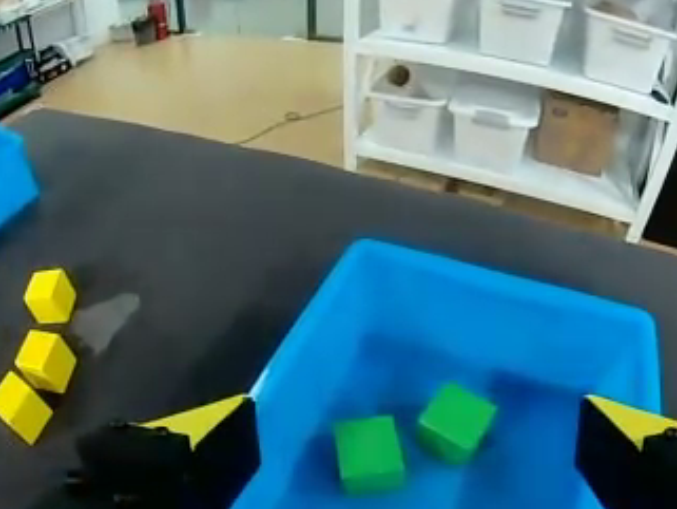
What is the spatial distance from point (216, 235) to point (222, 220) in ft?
0.06

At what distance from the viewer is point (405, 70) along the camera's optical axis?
133.3 cm

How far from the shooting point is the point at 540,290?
0.21 metres

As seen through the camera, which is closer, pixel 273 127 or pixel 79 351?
pixel 79 351

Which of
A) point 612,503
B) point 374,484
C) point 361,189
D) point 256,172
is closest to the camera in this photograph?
point 612,503

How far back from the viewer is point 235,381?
267 mm

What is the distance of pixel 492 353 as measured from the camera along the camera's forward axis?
0.802ft

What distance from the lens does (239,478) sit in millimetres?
106

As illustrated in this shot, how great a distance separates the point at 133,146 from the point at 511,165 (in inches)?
48.64

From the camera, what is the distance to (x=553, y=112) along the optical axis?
1313mm

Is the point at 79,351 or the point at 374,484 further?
the point at 79,351

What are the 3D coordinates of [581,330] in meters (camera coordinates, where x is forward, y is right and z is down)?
(0.206, 0.125, 0.041)

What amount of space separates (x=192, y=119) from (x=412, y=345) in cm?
226.2

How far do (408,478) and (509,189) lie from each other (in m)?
1.39

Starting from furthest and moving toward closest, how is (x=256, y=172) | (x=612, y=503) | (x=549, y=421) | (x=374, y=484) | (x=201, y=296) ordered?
(x=256, y=172) → (x=201, y=296) → (x=549, y=421) → (x=374, y=484) → (x=612, y=503)

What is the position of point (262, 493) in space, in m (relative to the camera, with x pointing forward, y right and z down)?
(0.192, -0.042, 0.113)

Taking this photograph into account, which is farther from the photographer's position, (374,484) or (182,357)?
(182,357)

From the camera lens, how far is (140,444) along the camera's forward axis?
8.0 cm

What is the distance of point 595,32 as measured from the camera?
3.289ft

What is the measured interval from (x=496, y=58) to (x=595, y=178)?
1.935 ft

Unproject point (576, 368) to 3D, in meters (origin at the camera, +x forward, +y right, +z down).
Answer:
(0.222, 0.133, 0.067)

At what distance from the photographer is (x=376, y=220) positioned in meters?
0.38

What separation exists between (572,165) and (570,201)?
157 mm
